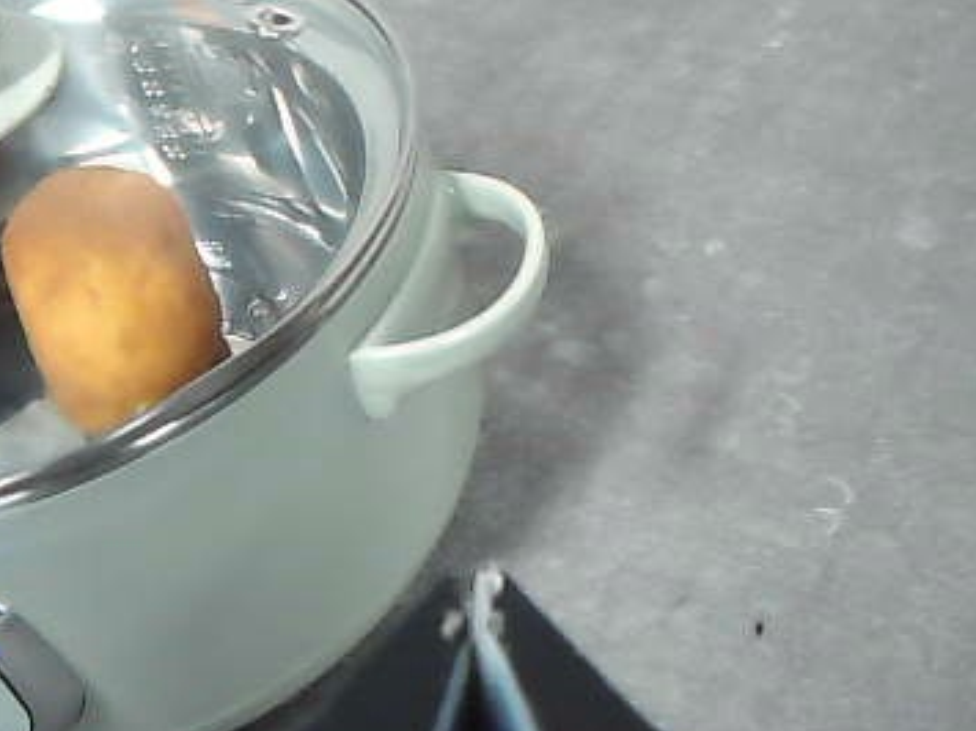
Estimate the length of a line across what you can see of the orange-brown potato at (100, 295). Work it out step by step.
True size ≈ 5.2 cm
Edge pixels: (23, 324), (198, 259)
Size in the image = √((198 − 23)² + (324 − 259)²) = 187 px
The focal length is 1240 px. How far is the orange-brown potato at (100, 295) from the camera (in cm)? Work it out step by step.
Distance = focal length × true size ÷ size in the image = 1240 × 5.2 ÷ 187 = 34.5 cm
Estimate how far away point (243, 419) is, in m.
0.278
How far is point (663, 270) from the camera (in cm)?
47.8
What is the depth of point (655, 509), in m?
0.402
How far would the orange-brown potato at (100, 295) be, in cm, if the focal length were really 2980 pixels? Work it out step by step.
Distance = focal length × true size ÷ size in the image = 2980 × 5.2 ÷ 187 = 82.9 cm
